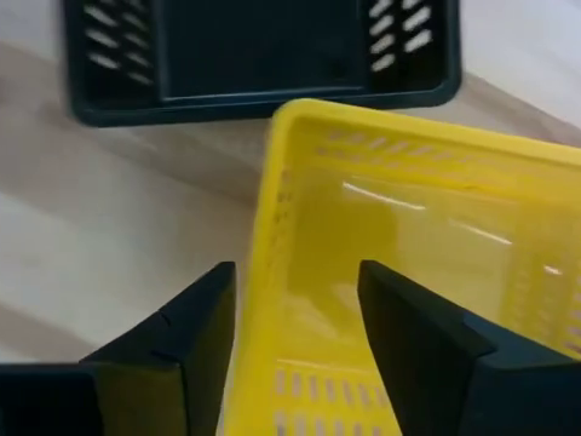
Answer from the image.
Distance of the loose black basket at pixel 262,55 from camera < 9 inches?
yes
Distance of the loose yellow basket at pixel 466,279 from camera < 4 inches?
no
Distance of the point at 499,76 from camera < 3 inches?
no
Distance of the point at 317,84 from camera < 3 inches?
no
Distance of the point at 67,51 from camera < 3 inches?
no
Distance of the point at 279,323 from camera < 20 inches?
yes
